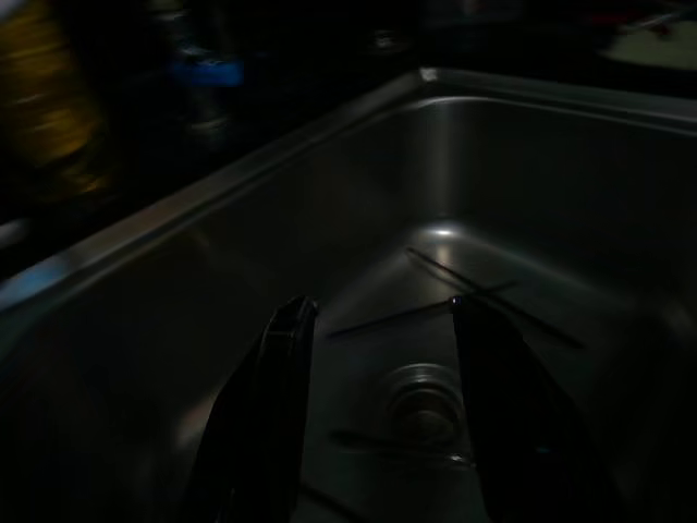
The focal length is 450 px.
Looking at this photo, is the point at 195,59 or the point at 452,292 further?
the point at 452,292

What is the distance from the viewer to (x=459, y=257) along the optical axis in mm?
543

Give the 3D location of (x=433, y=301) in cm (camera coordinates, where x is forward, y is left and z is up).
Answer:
(51.3, -9.6, -5.3)

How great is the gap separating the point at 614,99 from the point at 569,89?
42mm

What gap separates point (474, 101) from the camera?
469 millimetres

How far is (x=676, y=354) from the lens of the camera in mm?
419

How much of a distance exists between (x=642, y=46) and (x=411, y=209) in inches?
10.80

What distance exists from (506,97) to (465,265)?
0.637 ft

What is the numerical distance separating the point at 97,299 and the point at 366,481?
0.262m

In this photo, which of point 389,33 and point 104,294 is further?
point 389,33

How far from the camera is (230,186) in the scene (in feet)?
1.272

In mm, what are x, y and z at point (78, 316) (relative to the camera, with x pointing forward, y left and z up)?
(312, 194, -44)

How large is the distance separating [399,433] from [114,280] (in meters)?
0.276

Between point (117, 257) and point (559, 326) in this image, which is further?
point (559, 326)

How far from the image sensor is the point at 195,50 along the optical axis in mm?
360

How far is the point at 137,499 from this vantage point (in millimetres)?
341

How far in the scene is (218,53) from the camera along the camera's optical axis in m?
0.352

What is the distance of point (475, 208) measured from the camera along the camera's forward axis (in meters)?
0.530

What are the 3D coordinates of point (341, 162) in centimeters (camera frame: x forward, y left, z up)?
(44.8, 1.0, 9.4)

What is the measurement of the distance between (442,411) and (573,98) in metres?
0.323

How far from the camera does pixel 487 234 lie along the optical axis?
21.10 inches
